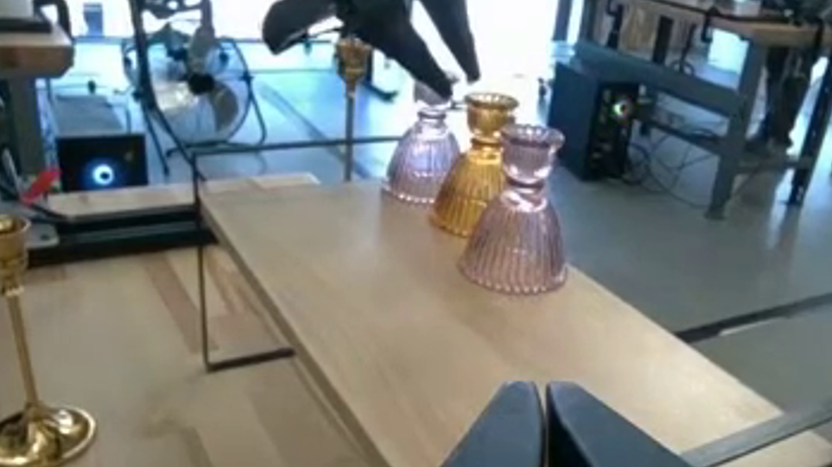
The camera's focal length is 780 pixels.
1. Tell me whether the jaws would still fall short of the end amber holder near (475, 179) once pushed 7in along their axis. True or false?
true
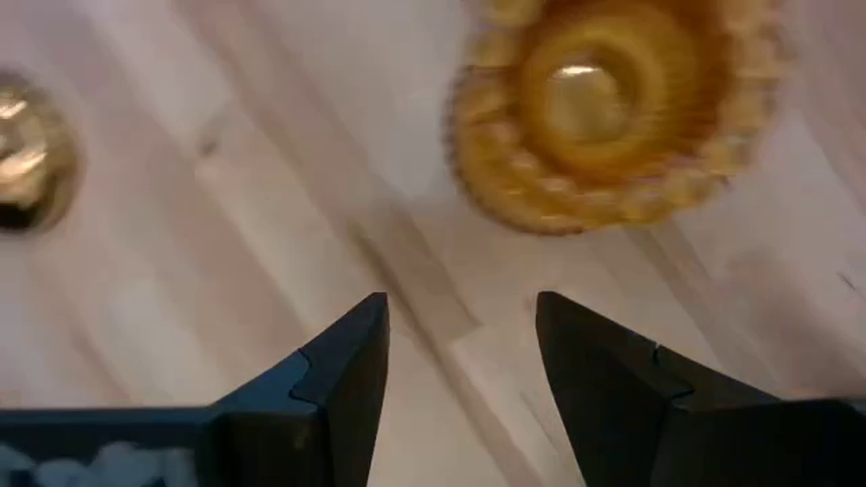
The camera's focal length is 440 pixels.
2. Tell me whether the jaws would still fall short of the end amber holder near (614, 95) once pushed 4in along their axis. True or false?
false
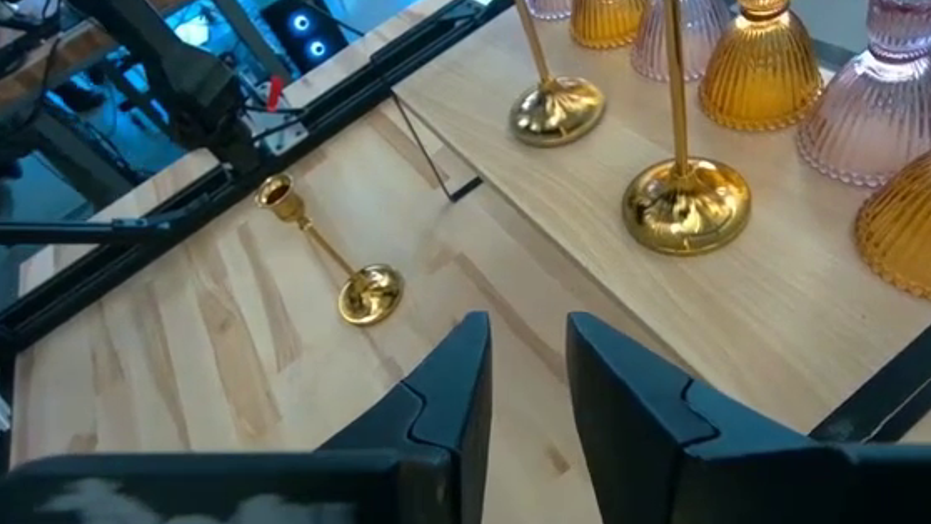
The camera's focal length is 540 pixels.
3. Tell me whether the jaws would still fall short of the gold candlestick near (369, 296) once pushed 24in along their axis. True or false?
false
